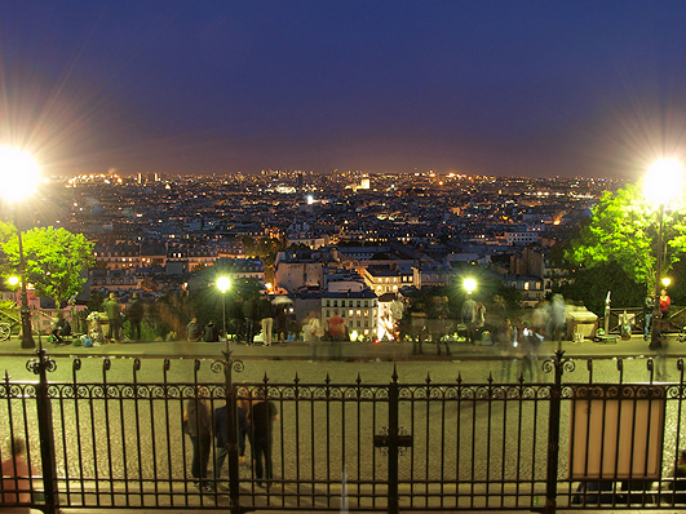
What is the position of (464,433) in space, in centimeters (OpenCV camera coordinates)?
(166, 241, 880)

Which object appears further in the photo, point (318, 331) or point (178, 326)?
point (178, 326)

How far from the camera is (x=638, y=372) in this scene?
40.3 ft

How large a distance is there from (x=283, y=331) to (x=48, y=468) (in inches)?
469

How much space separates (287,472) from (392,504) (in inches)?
81.2

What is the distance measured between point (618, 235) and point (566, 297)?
1039 centimetres

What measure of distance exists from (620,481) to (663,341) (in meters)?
9.95

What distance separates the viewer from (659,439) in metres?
5.77

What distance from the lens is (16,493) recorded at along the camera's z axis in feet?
19.6

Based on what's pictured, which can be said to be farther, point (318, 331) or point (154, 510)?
point (318, 331)

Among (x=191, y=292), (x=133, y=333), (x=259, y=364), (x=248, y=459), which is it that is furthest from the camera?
(x=191, y=292)

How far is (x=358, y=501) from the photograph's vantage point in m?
5.95

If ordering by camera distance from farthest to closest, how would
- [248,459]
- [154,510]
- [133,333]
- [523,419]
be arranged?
[133,333] > [523,419] > [248,459] > [154,510]

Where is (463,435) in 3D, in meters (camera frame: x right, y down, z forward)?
(1.63, 2.43, 8.73)

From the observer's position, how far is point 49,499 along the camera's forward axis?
5991 mm

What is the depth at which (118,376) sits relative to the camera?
1216 cm

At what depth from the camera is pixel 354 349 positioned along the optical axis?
1446 centimetres

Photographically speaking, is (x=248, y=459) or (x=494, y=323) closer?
(x=248, y=459)

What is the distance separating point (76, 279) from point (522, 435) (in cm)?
3652

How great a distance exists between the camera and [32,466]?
24.5 ft

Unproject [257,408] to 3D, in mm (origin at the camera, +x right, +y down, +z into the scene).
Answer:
(-867, 1547, 6558)

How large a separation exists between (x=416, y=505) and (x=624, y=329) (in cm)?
1199

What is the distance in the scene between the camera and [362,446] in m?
8.48
